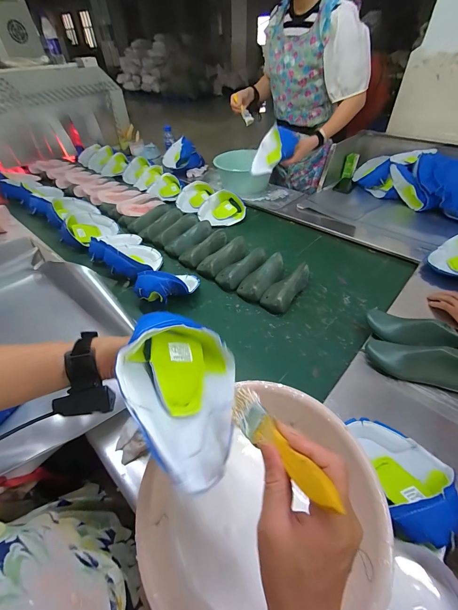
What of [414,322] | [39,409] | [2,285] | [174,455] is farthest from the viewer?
[2,285]

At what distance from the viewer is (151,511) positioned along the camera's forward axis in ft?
1.145

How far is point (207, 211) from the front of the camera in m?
1.238

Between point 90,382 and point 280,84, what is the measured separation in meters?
1.412

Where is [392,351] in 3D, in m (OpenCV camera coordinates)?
(0.372, 0.105, 0.618)

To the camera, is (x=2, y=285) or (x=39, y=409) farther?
(x=2, y=285)

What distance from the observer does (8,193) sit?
143.9cm

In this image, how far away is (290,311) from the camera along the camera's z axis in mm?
815

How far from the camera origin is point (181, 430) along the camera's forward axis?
11.89 inches

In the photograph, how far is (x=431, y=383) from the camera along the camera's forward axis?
23.12 inches

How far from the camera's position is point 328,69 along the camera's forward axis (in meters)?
1.063

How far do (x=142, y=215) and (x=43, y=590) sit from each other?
1.178m

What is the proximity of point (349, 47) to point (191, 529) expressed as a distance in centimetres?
149.1

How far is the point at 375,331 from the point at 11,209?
1.669 meters

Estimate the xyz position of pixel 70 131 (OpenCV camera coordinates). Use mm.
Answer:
(-1081, -1187, 1856)

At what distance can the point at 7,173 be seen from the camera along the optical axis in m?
1.711

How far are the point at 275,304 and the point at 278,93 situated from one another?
3.475ft

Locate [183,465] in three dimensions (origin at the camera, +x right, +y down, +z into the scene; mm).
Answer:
(-46, 164, 278)

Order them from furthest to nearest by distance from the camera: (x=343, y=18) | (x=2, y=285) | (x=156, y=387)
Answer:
1. (x=343, y=18)
2. (x=2, y=285)
3. (x=156, y=387)

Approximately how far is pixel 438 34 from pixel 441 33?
1.3 cm

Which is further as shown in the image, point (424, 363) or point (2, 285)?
point (2, 285)

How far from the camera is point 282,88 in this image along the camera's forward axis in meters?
1.190

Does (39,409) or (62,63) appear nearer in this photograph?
(39,409)
